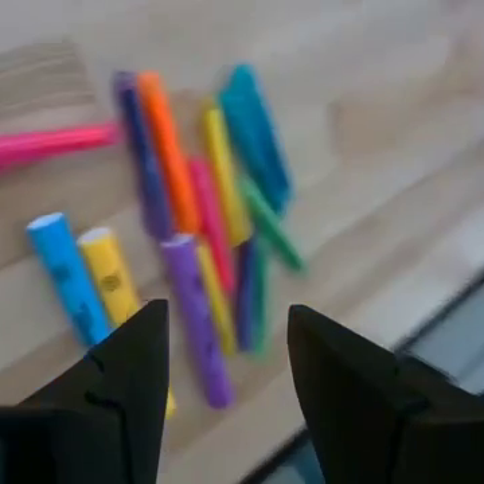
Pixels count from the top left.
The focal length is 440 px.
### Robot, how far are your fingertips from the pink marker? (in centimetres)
13.1 centimetres

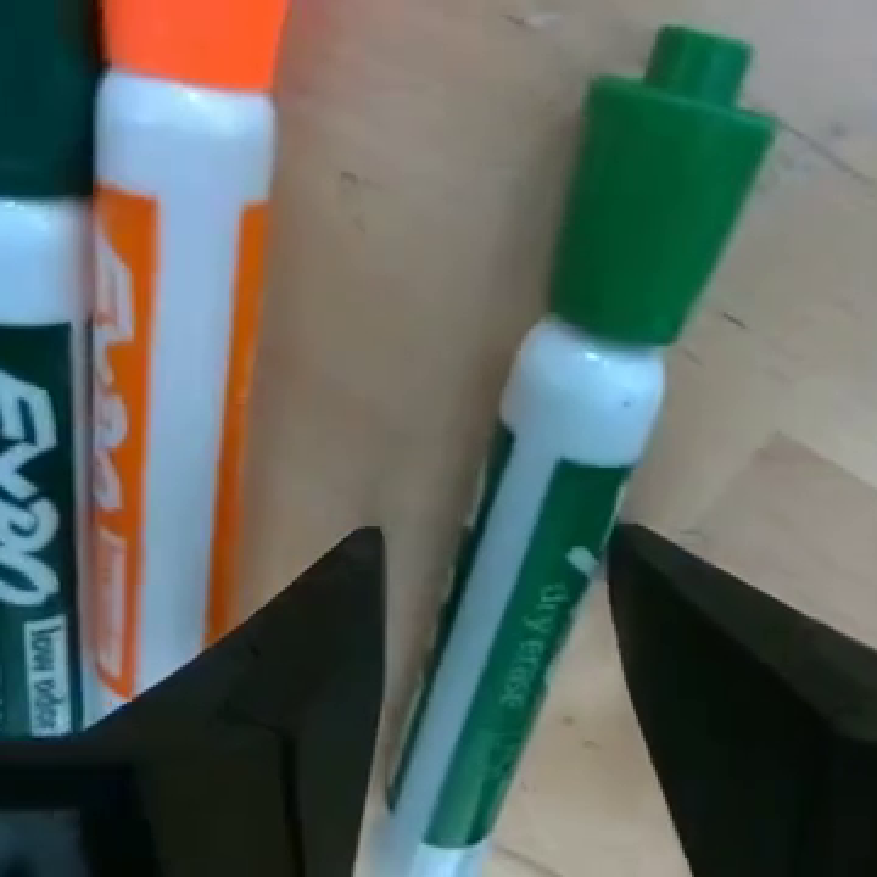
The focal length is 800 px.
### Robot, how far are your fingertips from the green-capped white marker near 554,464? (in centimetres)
2.5 centimetres

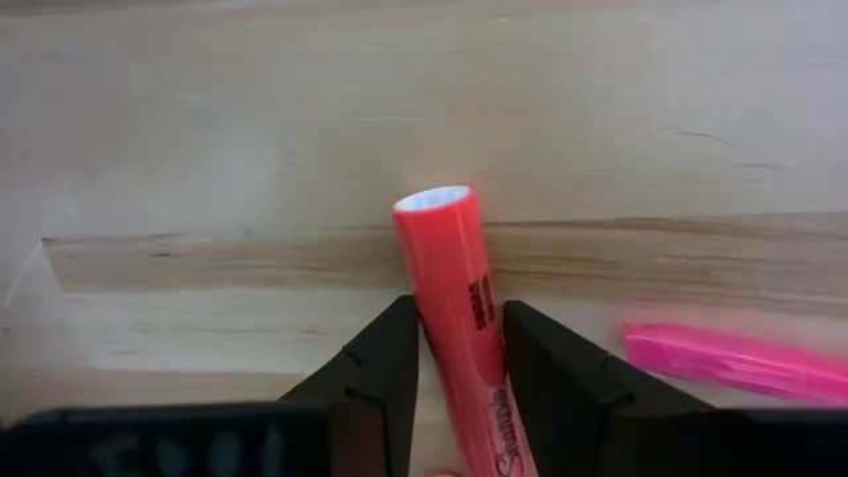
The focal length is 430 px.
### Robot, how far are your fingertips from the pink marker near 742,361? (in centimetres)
6.2 centimetres

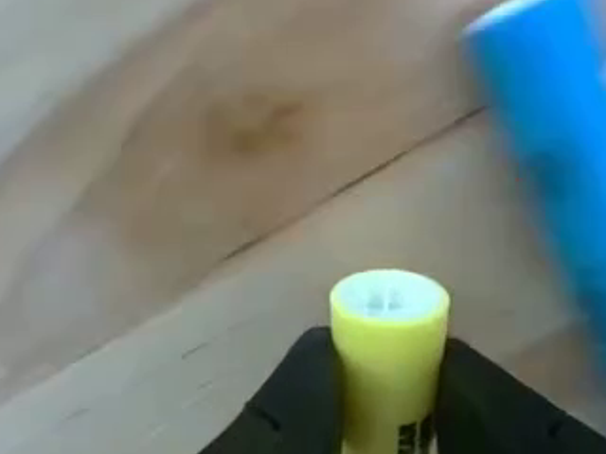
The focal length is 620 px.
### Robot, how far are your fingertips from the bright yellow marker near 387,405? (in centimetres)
1.9 centimetres

